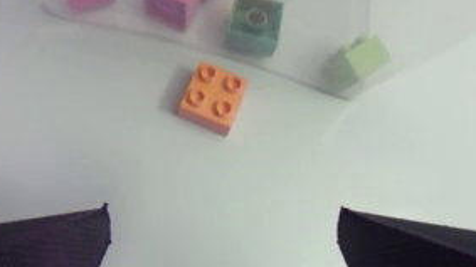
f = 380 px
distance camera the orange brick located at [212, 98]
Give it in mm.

215 mm

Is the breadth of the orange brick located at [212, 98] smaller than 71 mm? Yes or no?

yes

